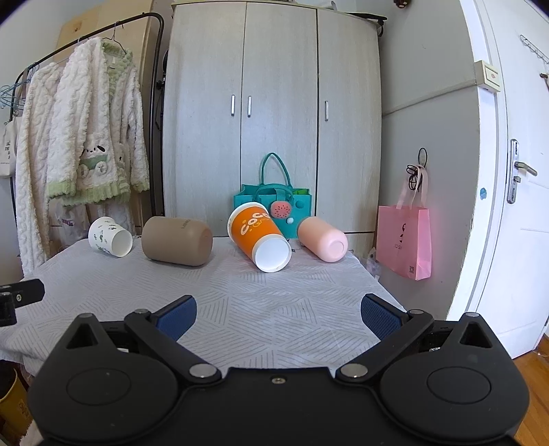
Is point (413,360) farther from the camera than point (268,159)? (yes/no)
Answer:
no
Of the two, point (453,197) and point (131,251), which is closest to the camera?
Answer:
Point (131,251), it seems.
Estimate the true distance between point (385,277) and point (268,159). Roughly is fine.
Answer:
I get 79cm.
